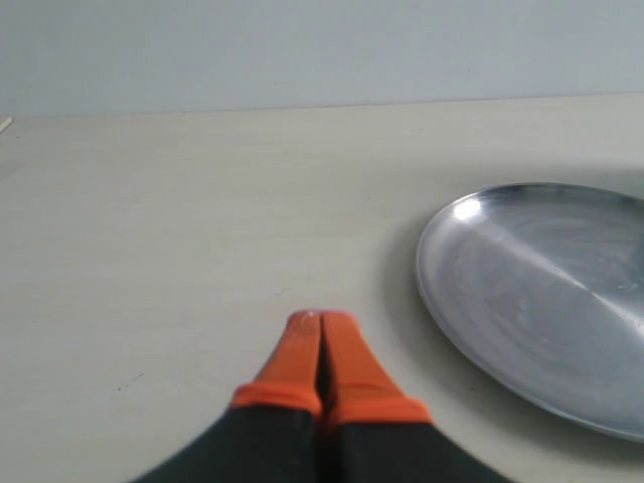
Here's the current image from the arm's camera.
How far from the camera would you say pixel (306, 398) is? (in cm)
Close to 8.0 cm.

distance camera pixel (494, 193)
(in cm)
Close to 45.9 cm.

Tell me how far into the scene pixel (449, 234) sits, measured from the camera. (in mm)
The depth is 422 mm.

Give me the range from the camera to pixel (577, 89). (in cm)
Its depth is about 67.2 cm.

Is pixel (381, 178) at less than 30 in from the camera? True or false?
True

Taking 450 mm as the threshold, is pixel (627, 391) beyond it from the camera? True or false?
False

